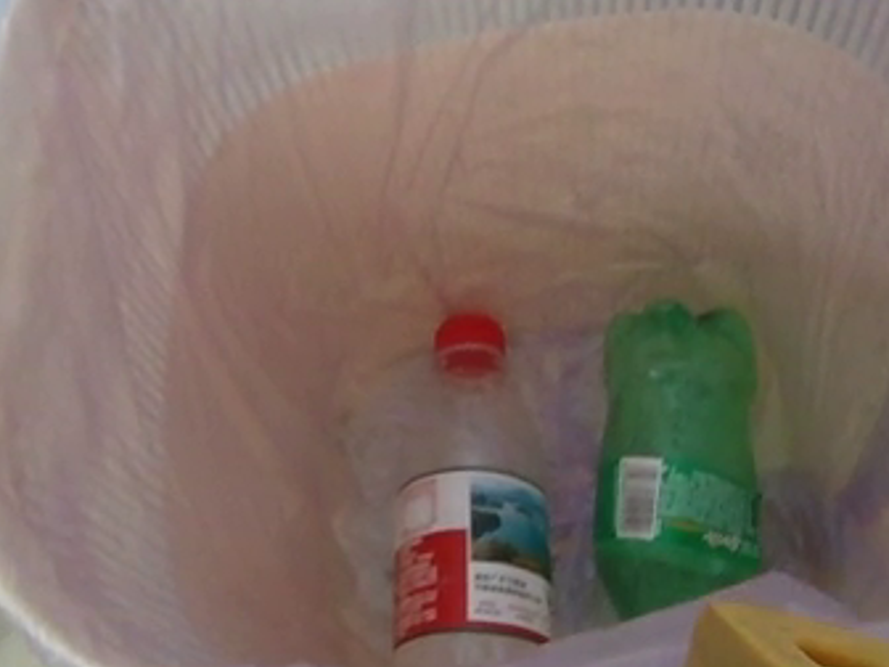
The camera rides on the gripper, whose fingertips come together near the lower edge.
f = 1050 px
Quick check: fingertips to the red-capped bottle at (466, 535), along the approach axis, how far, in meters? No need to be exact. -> 0.24 meters
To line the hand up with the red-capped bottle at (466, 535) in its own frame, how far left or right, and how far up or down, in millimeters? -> right: 59 millimeters / down: 192 millimeters
